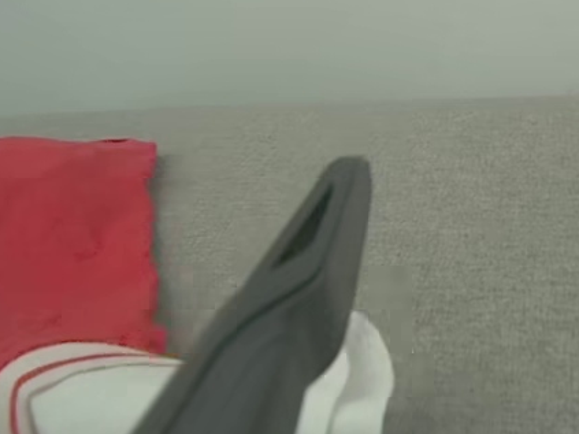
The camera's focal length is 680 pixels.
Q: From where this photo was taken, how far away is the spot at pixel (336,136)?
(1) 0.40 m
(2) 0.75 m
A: 1
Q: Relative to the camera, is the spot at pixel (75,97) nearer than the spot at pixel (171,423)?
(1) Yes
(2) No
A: 2
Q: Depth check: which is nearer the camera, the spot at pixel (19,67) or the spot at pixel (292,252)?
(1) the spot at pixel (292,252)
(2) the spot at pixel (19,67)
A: 1
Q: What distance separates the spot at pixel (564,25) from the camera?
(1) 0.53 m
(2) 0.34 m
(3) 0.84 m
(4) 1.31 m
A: 1
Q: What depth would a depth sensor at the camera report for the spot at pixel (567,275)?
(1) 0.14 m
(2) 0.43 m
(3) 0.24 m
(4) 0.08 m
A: 3
